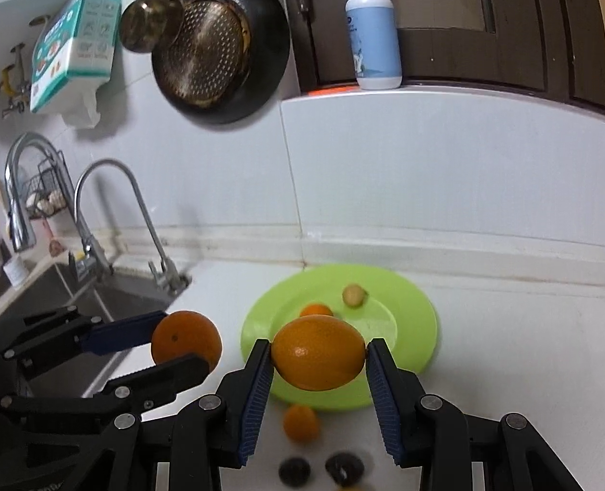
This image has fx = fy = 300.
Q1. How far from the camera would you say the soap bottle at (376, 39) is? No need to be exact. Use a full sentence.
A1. The camera is separated from the soap bottle at (376, 39) by 11 in.

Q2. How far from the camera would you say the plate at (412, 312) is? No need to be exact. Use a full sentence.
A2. The camera is separated from the plate at (412, 312) by 12 in.

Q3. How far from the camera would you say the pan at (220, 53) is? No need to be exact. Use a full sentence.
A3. The camera is separated from the pan at (220, 53) by 12 in.

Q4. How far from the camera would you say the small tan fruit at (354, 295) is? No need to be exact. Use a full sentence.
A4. The camera is separated from the small tan fruit at (354, 295) by 13 in.

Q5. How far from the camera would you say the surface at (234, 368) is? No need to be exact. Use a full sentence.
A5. The camera is separated from the surface at (234, 368) by 12 in.

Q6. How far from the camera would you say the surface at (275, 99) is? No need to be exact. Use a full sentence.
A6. The camera is separated from the surface at (275, 99) by 14 in.

